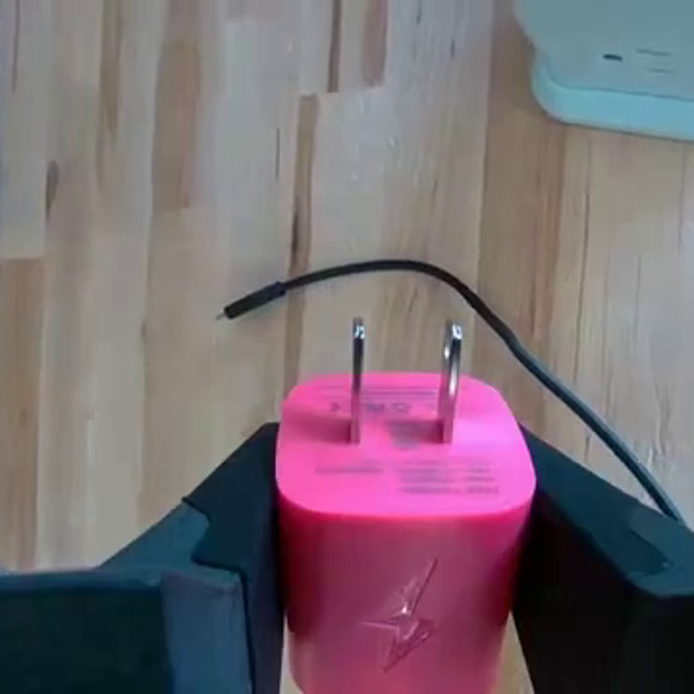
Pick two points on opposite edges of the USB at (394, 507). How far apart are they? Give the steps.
Actual size ~ 3.0 cm
Endpoints: (280, 507), (529, 507)
Size in pixels = 529 - 280 = 249 px
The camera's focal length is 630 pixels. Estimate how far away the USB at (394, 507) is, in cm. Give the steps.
Depth = focal length * actual size / size in pixels = 630 * 3.0 / 249 = 7.6 cm
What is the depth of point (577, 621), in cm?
6.9
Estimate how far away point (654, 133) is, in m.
0.207
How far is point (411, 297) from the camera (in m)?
0.252
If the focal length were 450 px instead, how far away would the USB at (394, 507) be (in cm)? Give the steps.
Depth = focal length * actual size / size in pixels = 450 * 3.0 / 249 = 5.4 cm
